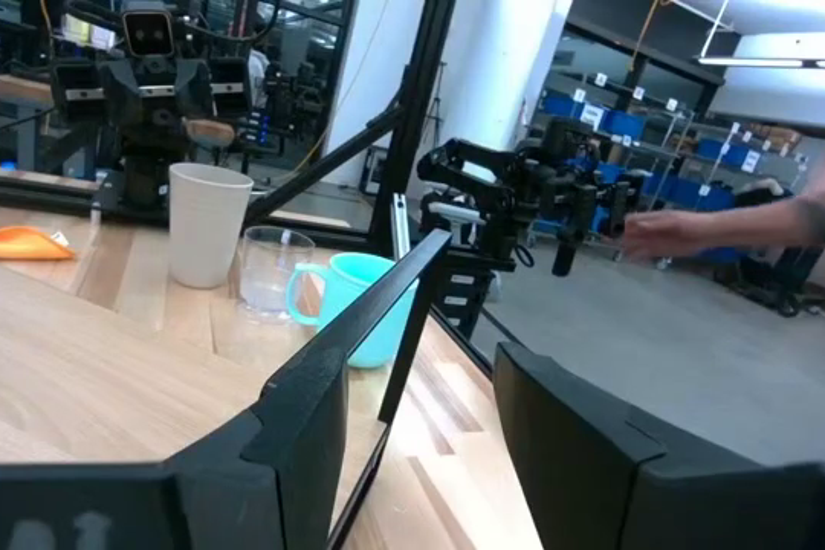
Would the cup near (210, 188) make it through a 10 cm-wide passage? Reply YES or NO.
YES.
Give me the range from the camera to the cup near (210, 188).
About 49.6 cm.
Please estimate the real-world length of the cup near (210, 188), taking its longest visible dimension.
About 14.2 cm.
